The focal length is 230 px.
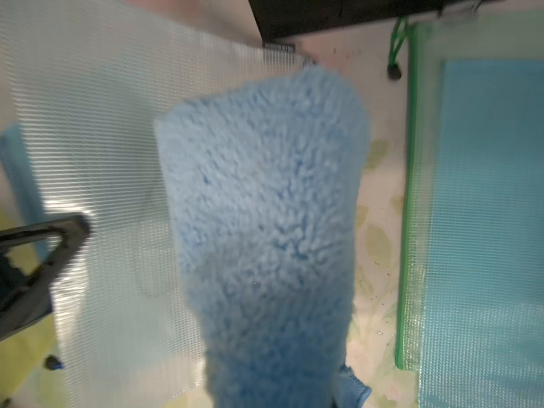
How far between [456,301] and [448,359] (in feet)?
0.196

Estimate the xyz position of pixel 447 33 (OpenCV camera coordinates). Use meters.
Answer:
(0.182, -0.164, 0.226)

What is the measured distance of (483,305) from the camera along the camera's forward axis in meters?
0.220

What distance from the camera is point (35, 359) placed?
33.8 cm

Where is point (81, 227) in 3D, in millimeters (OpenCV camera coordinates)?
(-118, 14, 150)

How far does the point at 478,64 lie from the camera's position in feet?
0.716

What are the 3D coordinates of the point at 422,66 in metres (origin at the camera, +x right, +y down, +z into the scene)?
(0.159, -0.135, 0.233)

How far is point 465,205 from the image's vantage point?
222 mm

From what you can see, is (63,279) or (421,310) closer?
(63,279)

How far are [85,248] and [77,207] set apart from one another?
25 mm

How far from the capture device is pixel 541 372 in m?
0.210

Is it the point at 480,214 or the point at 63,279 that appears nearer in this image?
the point at 63,279

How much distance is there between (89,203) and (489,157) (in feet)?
1.121

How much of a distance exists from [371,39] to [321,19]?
0.058m

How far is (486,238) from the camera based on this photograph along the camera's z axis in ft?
0.716

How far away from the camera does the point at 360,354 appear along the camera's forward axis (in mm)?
248

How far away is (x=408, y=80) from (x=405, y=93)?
13mm

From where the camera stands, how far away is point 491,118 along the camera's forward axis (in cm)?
21.6

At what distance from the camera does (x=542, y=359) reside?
21.0 centimetres

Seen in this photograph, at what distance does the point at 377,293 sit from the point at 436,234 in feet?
0.278

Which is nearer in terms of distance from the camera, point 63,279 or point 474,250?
point 63,279
